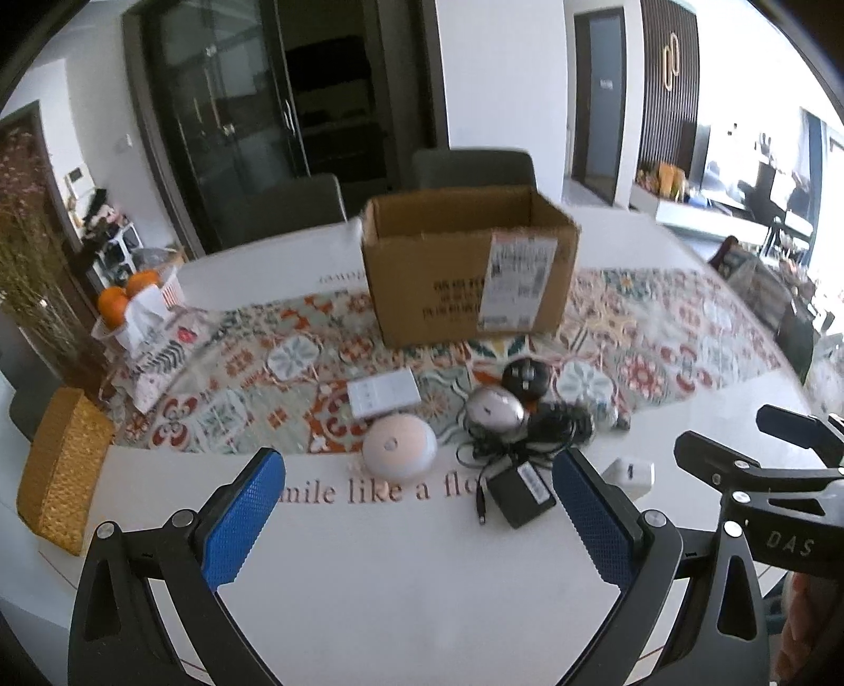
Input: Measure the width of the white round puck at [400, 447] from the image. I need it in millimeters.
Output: 68 millimeters
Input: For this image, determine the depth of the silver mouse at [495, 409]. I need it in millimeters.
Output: 309 millimeters
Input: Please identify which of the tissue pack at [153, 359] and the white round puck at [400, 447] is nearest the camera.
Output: The white round puck
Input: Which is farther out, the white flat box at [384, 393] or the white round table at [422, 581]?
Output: The white flat box
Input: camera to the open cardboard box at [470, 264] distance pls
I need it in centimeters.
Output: 32.3 centimeters
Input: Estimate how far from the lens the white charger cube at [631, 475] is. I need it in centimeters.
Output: 22.6 centimeters
